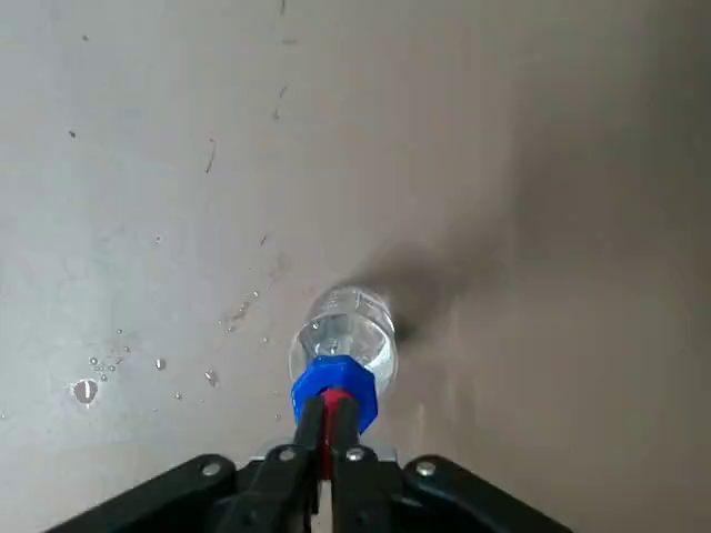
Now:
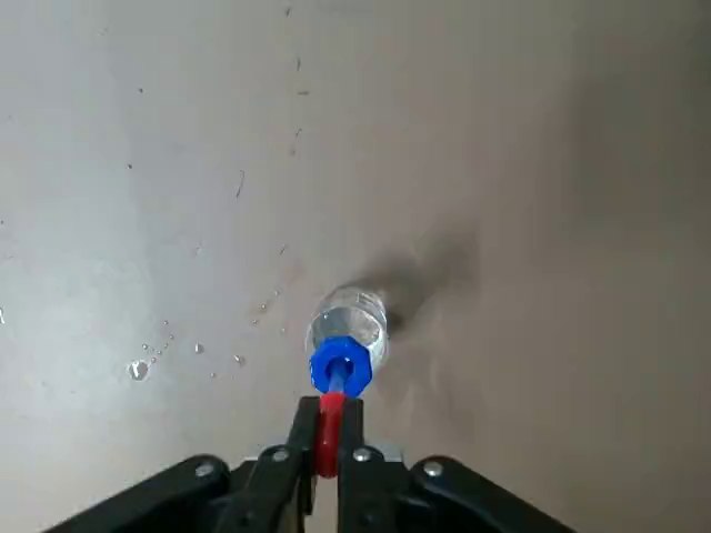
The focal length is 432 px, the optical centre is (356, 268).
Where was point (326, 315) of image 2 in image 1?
[316, 325]
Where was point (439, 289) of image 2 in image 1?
[457, 290]
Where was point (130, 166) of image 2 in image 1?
[73, 133]
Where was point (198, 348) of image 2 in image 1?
[160, 363]
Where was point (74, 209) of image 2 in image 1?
[2, 189]
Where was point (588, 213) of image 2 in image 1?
[639, 197]
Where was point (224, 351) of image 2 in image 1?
[192, 367]
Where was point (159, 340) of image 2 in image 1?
[111, 353]
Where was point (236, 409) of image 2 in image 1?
[206, 438]
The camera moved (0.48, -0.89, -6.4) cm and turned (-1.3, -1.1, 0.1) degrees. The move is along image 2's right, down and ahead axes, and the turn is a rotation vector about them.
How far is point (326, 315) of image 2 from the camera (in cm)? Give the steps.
In image 1: (316, 325)
Lens distortion: small
With the camera's turn undone = (316, 325) rotated by (1.3, 1.1, -0.1) degrees = (325, 315)
Parallax in x = 325 - 326 = -1 px, too small to triangulate
Estimated depth ≈ 29.1 cm
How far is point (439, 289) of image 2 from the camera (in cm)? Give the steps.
In image 1: (457, 290)
Lens distortion: small
With the camera's turn undone = (457, 290) rotated by (1.3, 1.1, -0.1) degrees = (466, 280)
Parallax in x = 466 - 439 = 27 px
Pixels from centre = 466 - 356 = 110 px
Depth = (focal length * move right - pixels from centre * move ahead) / parallax = (432 * 0.48 - 110 * (-6.4)) / 27 = (207.36 - (-704)) / 27 = 911.36 / 27 = 33.8 cm
